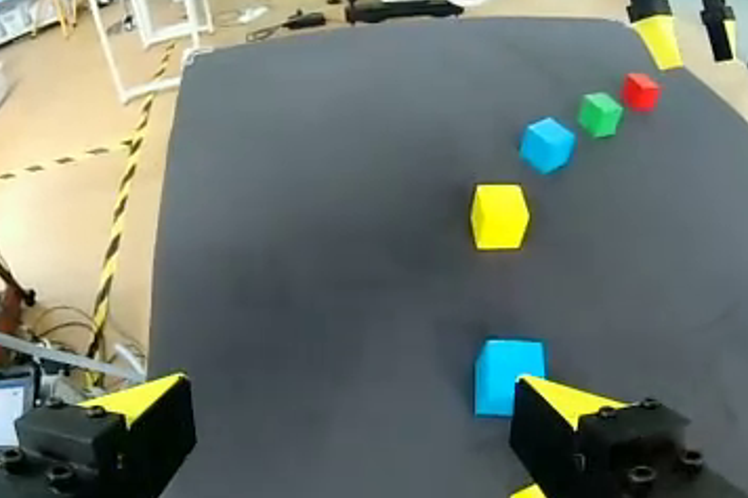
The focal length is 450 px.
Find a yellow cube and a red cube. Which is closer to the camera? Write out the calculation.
Yellow cube: at (496, 204), depth ≈ 27.4 cm
Red cube: at (641, 93), depth ≈ 39.5 cm
Compare the depths: 27.4 < 39.5
Closer to the camera: yellow cube
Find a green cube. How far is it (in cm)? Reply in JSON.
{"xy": [599, 114], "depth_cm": 36.0}
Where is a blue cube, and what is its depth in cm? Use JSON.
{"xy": [549, 146], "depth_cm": 32.3}
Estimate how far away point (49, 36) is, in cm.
287.4
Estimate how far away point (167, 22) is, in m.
2.58
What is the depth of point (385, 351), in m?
0.24
